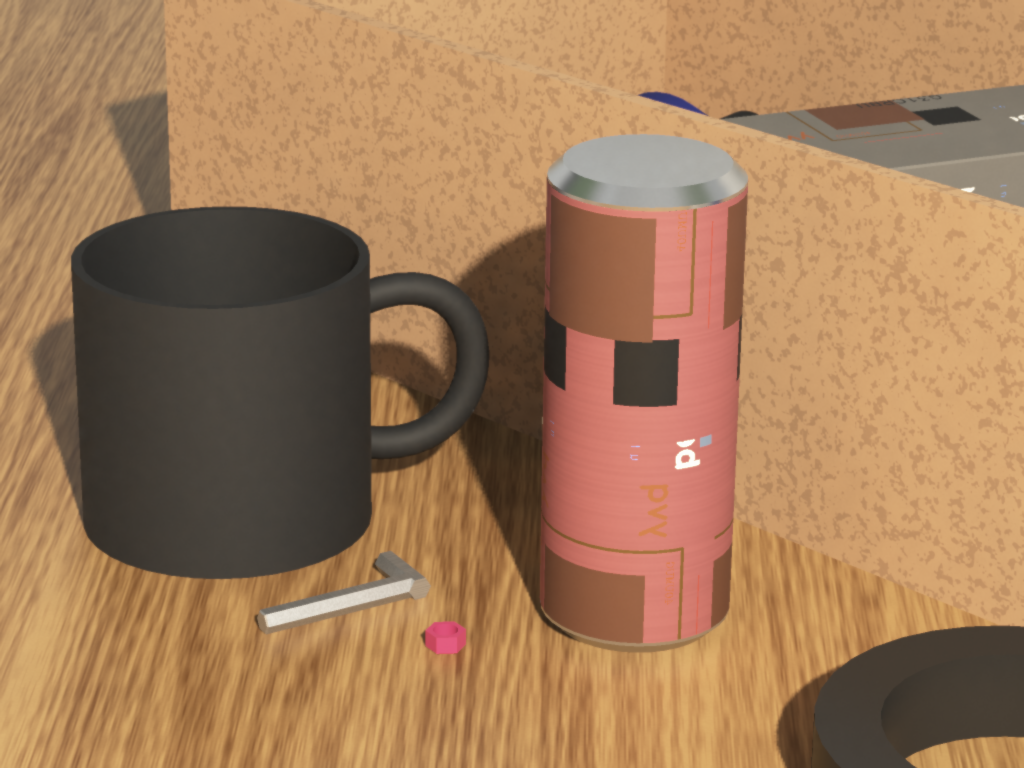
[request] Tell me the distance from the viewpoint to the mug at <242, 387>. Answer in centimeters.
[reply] 83.6 cm
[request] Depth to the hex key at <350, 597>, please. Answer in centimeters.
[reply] 83.6 cm
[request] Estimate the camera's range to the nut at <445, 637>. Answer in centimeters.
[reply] 81.5 cm
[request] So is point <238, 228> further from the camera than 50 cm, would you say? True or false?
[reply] True
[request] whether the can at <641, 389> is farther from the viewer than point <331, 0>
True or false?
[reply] False
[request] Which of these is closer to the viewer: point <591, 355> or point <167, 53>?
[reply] Point <591, 355>
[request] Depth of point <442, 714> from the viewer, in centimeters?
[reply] 78.6 cm
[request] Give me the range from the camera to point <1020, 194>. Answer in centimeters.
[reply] 98.5 cm
